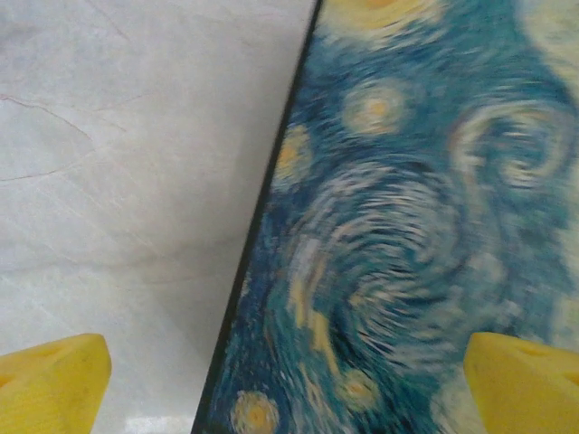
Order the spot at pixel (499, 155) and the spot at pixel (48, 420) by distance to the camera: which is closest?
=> The spot at pixel (48, 420)
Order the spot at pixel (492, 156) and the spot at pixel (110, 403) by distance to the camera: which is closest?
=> The spot at pixel (492, 156)
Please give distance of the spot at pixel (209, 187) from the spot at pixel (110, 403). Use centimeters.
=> 12.8 centimetres
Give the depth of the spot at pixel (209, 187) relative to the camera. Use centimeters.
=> 19.6 centimetres
